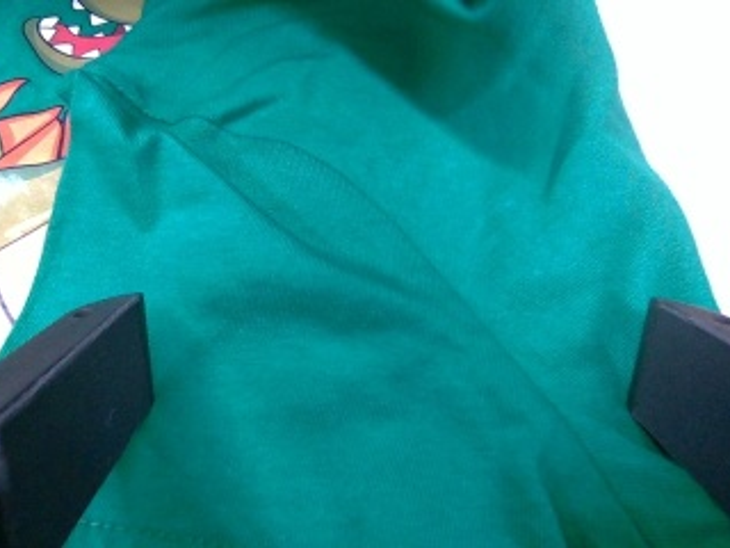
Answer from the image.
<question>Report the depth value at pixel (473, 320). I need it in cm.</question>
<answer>Close to 8.8 cm.</answer>
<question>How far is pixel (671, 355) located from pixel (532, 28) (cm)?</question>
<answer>Looks like 8.2 cm.</answer>
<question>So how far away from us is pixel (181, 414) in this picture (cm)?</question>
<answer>Looks like 8.1 cm.</answer>
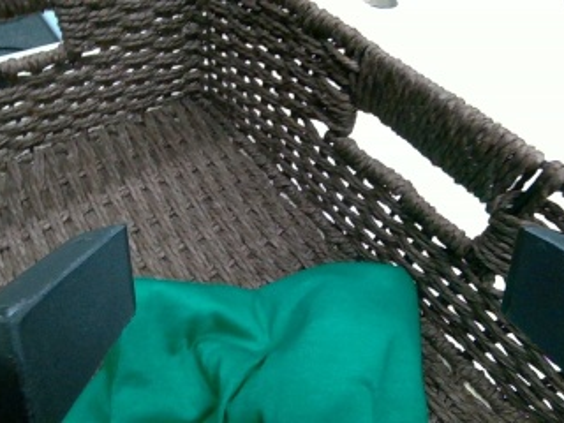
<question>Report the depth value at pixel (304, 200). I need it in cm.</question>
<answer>Close to 25.5 cm.</answer>
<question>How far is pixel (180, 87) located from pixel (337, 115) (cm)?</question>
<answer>Looks like 15.6 cm.</answer>
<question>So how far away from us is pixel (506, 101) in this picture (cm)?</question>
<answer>Looks like 36.2 cm.</answer>
